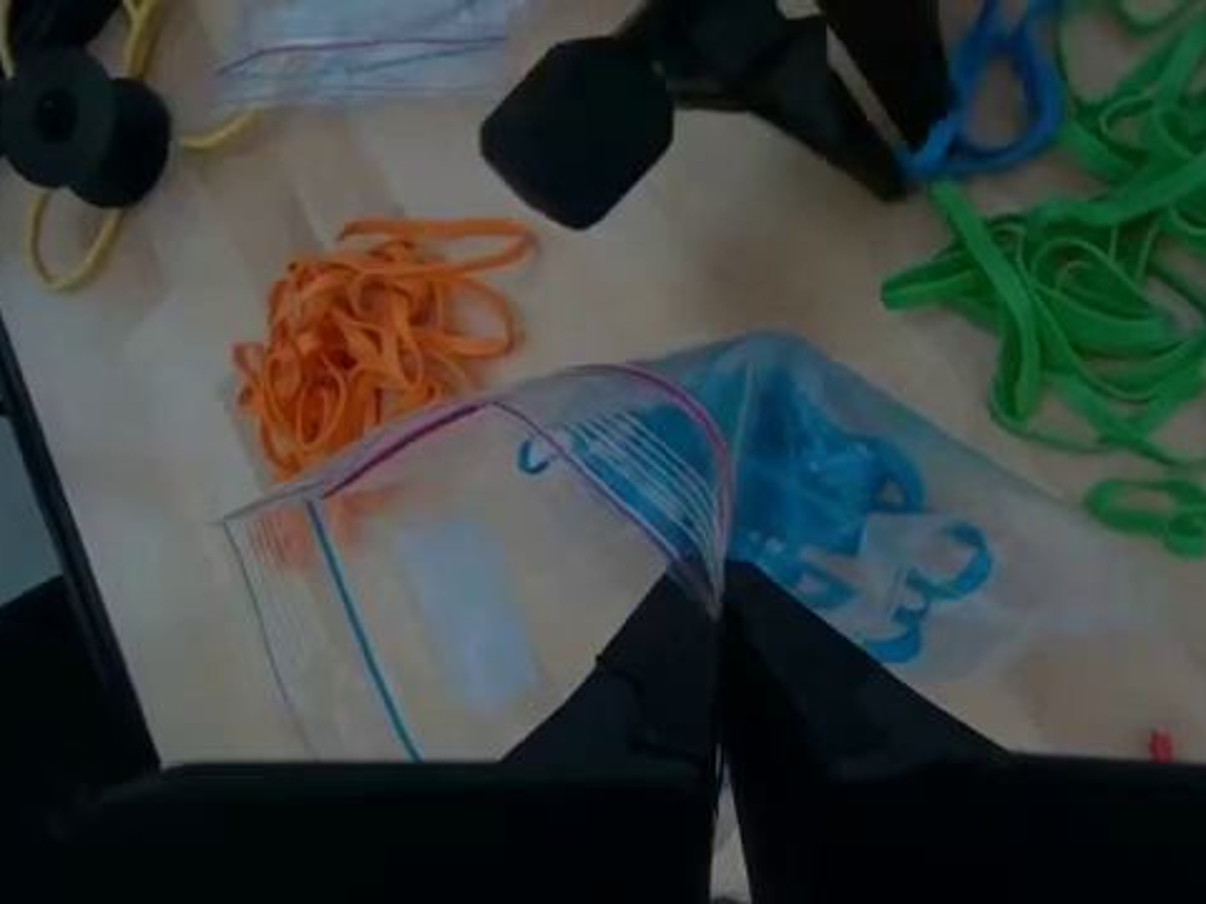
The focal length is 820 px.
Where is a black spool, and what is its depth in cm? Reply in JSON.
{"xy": [86, 126], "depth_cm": 38.2}
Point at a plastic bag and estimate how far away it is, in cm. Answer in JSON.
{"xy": [327, 53], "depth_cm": 35.8}
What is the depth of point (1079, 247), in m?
0.224
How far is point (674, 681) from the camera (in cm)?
6.9
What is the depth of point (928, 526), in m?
0.237
